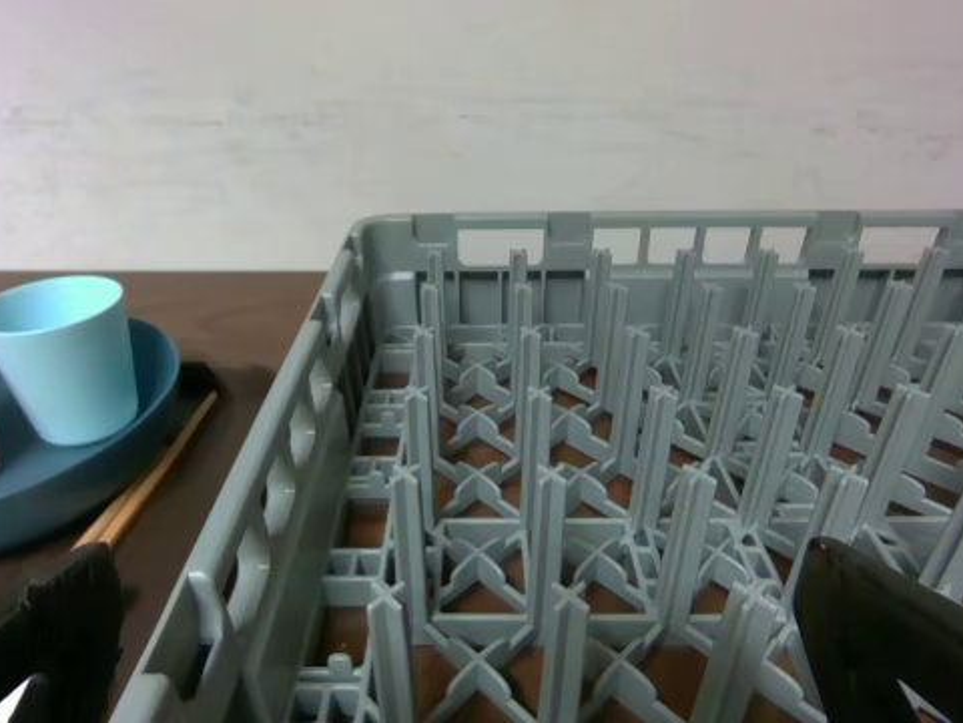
[INFO] the light blue cup at <59, 370> fingertip range: 0.332 meters.
